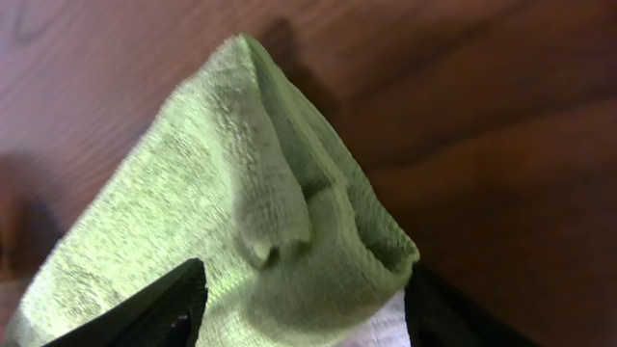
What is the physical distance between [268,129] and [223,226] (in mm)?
47

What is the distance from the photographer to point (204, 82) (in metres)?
0.112

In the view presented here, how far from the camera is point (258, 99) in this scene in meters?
0.106

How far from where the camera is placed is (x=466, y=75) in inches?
3.56

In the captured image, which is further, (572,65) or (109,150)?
(109,150)

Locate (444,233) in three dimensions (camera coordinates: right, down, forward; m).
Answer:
(0.042, 0.019, 0.094)

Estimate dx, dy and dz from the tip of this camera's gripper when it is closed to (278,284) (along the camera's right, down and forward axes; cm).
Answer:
(-0.9, 0.1, 0.5)

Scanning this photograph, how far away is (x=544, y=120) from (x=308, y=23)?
8.3cm

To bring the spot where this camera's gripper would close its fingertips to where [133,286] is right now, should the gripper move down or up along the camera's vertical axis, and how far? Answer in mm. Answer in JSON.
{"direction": "down", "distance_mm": 24}

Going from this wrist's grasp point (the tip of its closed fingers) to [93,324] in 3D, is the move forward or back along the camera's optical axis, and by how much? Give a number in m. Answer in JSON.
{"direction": "back", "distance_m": 0.036}

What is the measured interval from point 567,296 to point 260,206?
86 millimetres

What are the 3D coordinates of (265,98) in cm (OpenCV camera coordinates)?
(-1.4, -2.5, 10.6)

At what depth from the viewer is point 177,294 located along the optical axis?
0.075 m

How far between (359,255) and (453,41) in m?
0.069

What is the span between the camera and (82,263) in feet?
0.549

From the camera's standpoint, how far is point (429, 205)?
9.6 cm

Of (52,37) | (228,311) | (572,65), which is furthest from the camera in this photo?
(52,37)

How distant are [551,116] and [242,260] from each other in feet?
0.349

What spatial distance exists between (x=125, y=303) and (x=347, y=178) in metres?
0.069

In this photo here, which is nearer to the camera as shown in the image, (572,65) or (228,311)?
(572,65)

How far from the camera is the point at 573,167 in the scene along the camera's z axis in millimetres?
78

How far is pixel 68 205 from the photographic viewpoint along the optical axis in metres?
0.221

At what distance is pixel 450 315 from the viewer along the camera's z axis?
0.069 meters

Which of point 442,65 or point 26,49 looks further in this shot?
point 26,49

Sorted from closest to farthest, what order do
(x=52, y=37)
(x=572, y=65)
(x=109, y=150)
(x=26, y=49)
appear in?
(x=572, y=65) < (x=109, y=150) < (x=52, y=37) < (x=26, y=49)

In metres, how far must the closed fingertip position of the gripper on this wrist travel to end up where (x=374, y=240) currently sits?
0.026

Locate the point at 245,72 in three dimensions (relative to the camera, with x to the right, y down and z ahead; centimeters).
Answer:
(-2.1, -3.4, 10.7)
